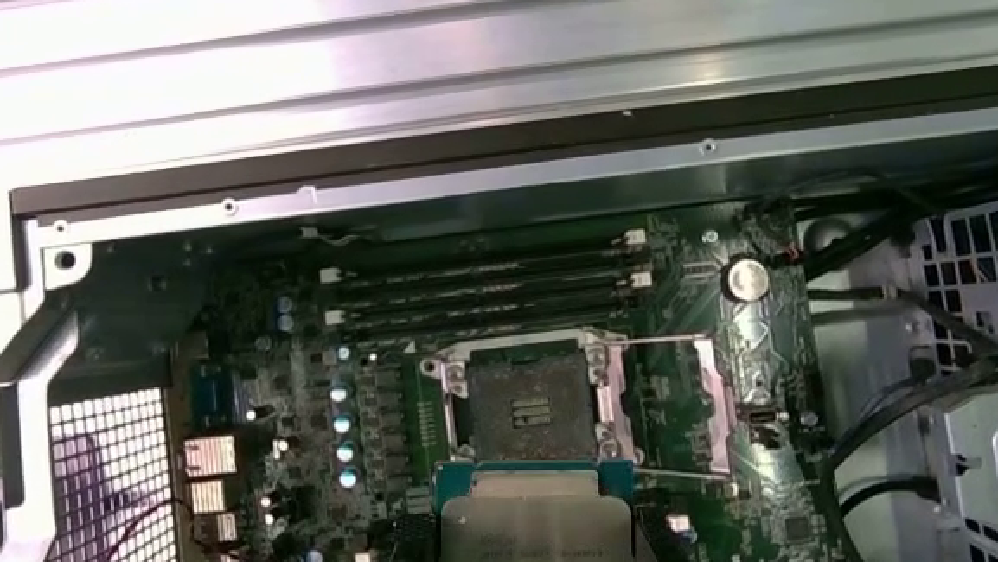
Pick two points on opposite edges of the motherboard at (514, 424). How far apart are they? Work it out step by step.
Actual span ≈ 30.1 cm
Edge pixels: (186, 442), (822, 408)
Span in pixels = sqrt((822 - 186)^2 + (442 - 408)^2) = 637 px
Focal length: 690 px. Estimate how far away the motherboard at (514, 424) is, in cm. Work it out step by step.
Depth = focal length * actual span / span in pixels = 690 * 30.1 / 637 = 32.6 cm
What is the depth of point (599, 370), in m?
0.334
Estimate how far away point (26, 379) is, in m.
0.209
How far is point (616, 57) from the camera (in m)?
0.368
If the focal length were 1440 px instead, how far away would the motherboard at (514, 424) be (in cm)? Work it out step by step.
Depth = focal length * actual span / span in pixels = 1440 * 30.1 / 637 = 68.0 cm
